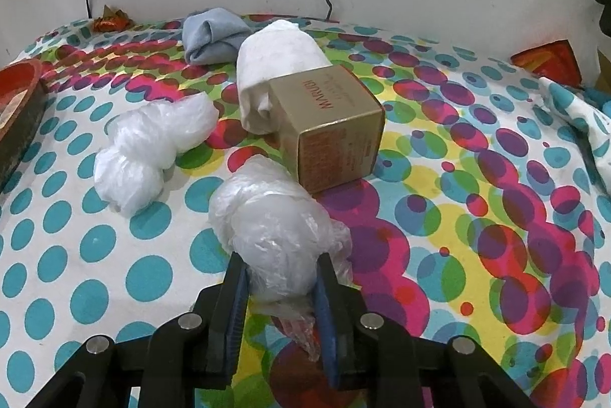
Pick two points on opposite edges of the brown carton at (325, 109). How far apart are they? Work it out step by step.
Real span ≈ 6.0 cm
Endpoints: (312, 69), (349, 181)
Apparent span = √((349 − 312)² + (181 − 69)²) = 118 px
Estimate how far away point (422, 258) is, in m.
0.128
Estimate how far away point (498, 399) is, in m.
0.044
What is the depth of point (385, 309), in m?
0.116
